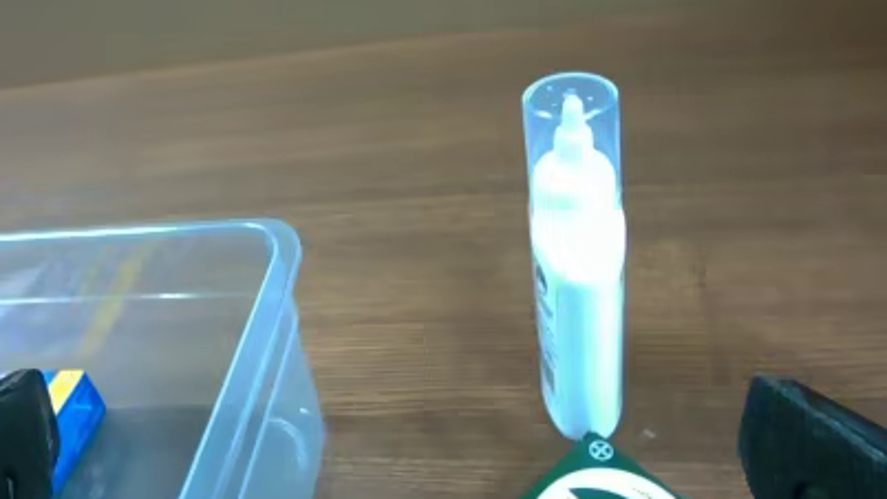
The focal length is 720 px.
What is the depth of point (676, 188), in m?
0.392
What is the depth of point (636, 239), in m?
0.363
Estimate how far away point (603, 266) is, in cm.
21.8
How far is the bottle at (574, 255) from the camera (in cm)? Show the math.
True span ~ 2.8 cm
Endpoints: (533, 258), (623, 253)
Span in pixels = sqrt((623 - 533)**2 + (258 - 253)**2) = 90 px
Depth = focal length * true span / span in pixels = 720 * 2.8 / 90 = 22.4 cm
